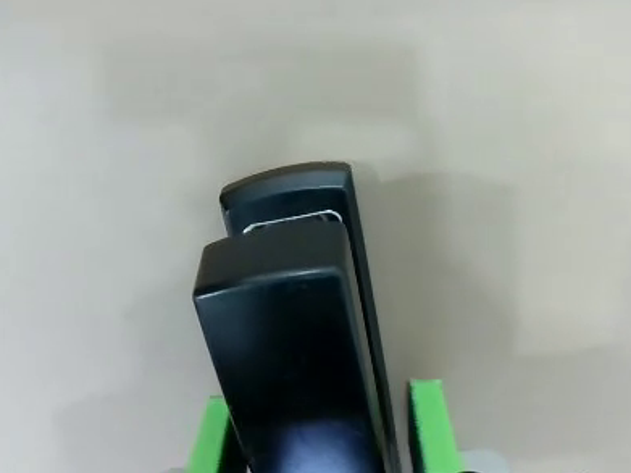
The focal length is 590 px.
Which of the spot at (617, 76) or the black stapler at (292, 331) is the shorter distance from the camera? The black stapler at (292, 331).
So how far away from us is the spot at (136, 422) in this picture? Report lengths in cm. 17cm.
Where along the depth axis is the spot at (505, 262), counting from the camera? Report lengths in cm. 15cm.
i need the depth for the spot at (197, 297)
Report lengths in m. 0.10m.
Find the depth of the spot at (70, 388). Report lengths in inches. 6in.
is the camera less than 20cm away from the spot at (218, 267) Yep.
